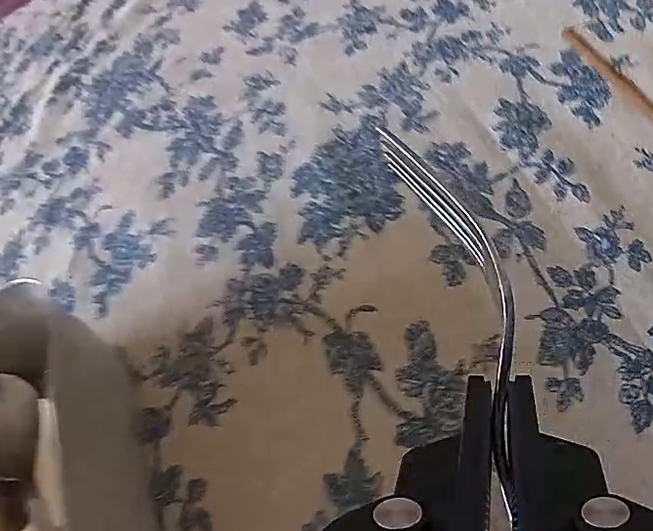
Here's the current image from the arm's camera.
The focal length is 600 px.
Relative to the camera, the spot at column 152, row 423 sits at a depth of 221 mm.
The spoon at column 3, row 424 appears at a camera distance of 229 mm.
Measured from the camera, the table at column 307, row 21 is 346 mm away.
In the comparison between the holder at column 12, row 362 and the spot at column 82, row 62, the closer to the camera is the holder at column 12, row 362.
